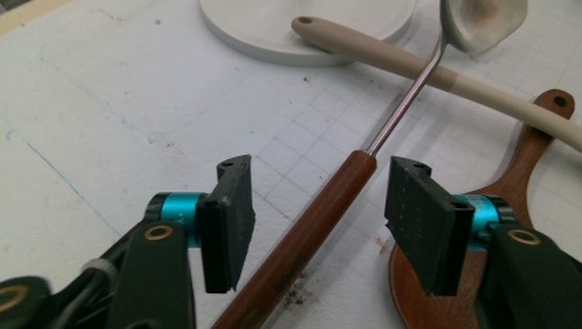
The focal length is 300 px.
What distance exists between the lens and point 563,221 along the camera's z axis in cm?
18.0

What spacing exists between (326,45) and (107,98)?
0.174 meters

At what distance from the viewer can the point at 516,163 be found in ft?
0.608

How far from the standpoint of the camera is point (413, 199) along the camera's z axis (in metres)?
0.089

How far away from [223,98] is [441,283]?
0.195 metres

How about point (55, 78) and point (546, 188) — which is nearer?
point (546, 188)

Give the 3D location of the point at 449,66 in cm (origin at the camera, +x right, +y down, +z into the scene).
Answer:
(13.2, -8.2, 24.7)

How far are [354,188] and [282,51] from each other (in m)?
0.134

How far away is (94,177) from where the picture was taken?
0.193 m

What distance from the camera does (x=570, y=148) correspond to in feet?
0.678

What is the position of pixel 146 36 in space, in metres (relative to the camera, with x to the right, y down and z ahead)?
(-0.130, -0.115, 0.265)

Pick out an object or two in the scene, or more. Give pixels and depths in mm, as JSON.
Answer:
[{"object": "brown wooden handle", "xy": [309, 232], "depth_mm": 153}]

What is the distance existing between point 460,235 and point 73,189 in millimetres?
215

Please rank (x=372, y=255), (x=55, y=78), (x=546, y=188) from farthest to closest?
1. (x=55, y=78)
2. (x=546, y=188)
3. (x=372, y=255)

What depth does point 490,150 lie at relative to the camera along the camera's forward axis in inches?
8.09

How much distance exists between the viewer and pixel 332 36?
0.228 metres

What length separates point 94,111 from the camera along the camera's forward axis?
0.221m

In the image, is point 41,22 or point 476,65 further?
point 41,22
